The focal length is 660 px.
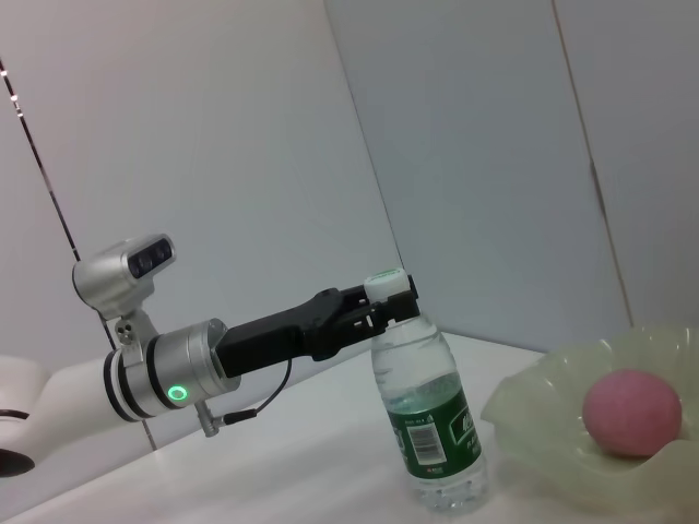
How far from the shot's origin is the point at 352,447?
0.64 m

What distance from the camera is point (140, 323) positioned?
0.51 metres

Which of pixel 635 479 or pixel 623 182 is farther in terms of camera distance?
pixel 623 182

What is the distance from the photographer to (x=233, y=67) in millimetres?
847

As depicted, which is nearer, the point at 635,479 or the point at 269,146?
the point at 635,479

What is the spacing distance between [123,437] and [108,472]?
0.04m

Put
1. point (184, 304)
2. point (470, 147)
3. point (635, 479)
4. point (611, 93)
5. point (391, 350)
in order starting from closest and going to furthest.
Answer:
point (635, 479), point (391, 350), point (611, 93), point (470, 147), point (184, 304)

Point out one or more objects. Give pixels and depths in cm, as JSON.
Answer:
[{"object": "bottle", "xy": [430, 427], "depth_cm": 47.0}]

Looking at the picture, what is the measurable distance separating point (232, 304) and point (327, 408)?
0.20 metres

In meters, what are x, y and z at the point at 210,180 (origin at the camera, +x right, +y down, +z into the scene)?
(-0.186, -0.105, 0.840)

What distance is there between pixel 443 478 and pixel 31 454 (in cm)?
30.9

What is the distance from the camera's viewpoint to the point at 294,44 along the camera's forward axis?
88.1 cm

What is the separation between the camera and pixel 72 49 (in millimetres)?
765

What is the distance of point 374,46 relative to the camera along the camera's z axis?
82.2 centimetres

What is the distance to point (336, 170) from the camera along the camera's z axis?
916 mm

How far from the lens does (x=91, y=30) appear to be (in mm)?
772

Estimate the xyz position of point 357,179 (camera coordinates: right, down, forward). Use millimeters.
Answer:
(1, -119, 929)

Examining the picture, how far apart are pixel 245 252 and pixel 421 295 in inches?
10.16
